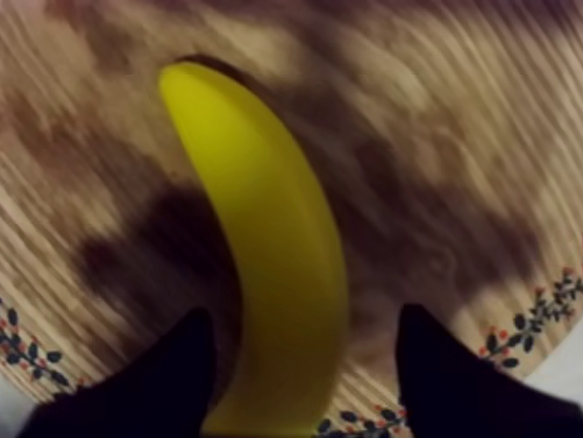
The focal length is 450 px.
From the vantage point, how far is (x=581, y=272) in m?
0.145

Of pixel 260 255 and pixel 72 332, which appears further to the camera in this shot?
pixel 72 332

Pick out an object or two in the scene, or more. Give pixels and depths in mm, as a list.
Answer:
- banana [256, 198]: 111 mm
- round wooden board [480, 140]: 136 mm

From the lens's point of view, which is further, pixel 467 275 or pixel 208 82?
pixel 467 275

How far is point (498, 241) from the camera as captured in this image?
0.145 metres

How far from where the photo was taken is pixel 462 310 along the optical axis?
15.2 centimetres

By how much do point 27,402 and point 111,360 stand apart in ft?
0.195

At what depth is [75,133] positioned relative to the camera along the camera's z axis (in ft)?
0.439

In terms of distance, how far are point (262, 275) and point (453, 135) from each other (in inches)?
2.93

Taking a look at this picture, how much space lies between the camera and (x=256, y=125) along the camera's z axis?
11.0cm

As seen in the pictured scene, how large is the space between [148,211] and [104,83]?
4.4 cm

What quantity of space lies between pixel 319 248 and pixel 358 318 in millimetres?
53

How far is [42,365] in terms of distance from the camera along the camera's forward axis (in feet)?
0.501

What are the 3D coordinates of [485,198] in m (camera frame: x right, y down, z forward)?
(0.065, -0.007, 0.142)

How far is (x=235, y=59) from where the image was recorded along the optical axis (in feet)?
0.425

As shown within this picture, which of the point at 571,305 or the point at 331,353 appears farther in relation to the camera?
the point at 571,305

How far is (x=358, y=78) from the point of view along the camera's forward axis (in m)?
0.131

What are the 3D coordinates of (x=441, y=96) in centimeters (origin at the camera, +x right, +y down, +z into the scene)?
(4.7, -3.9, 13.3)
